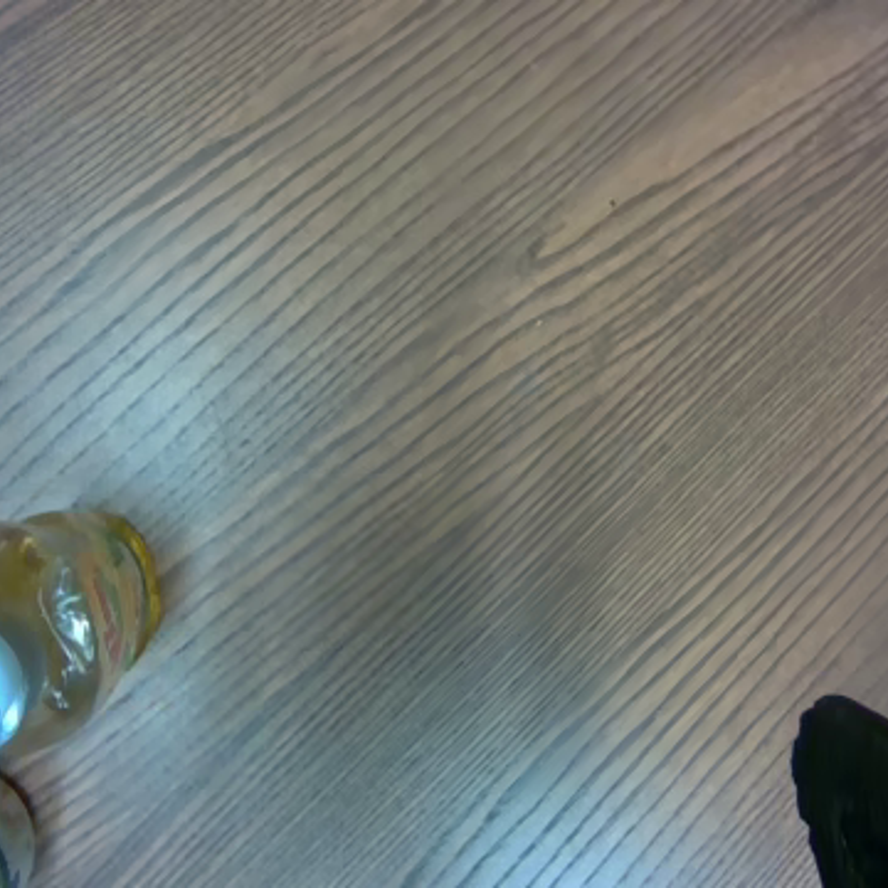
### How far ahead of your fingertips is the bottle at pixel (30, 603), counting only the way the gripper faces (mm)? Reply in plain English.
The bottle at pixel (30, 603) lies ahead of the gripper tips, along the gripper axis, by 83mm.

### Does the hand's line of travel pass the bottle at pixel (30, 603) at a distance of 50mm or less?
No

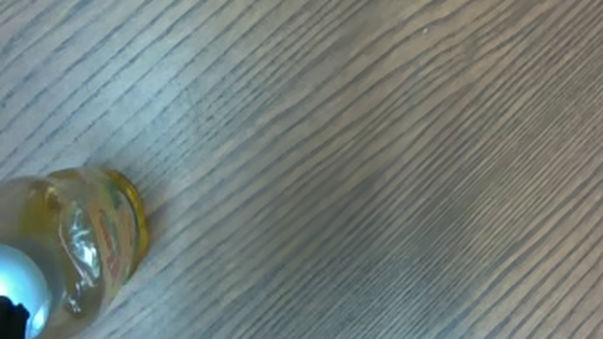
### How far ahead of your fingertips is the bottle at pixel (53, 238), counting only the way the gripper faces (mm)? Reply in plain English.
The bottle at pixel (53, 238) lies ahead of the gripper tips, along the gripper axis, by 81mm.

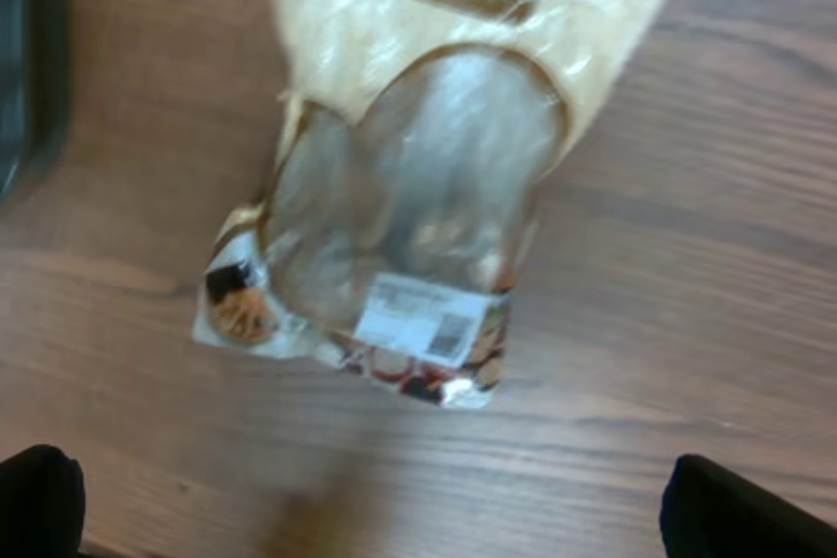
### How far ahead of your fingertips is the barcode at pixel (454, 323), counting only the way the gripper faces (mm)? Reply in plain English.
The barcode at pixel (454, 323) lies ahead of the gripper tips, along the gripper axis, by 150mm.

